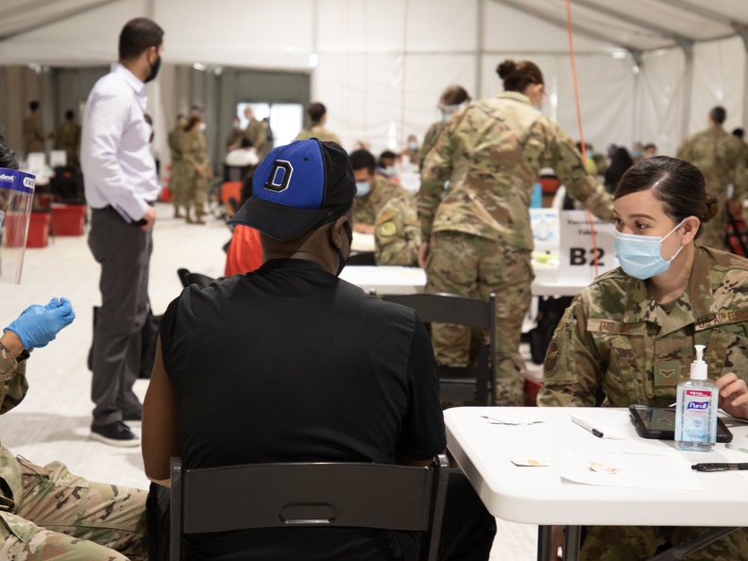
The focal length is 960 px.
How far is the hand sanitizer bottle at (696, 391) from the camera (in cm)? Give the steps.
Opposite edges: (700, 344), (694, 450)
True size across the view ≈ 21.4 cm
Size in pixels = √((700 − 694)² + (450 − 344)²) = 106 px
Depth = focal length × true size / size in pixels = 960 × 21.4 / 106 = 193.8 cm
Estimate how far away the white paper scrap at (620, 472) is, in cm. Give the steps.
Opposite edges: (558, 465), (696, 474)
True size across the view ≈ 25.6 cm
Size in pixels = √((696 − 558)² + (474 − 465)²) = 138 px
Depth = focal length × true size / size in pixels = 960 × 25.6 / 138 = 178.1 cm
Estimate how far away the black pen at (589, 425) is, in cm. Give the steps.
Opposite edges: (571, 416), (604, 436)
True size across the view ≈ 8.5 cm
Size in pixels = √((604 − 571)² + (436 − 416)²) = 39 px
Depth = focal length × true size / size in pixels = 960 × 8.5 / 39 = 209.2 cm
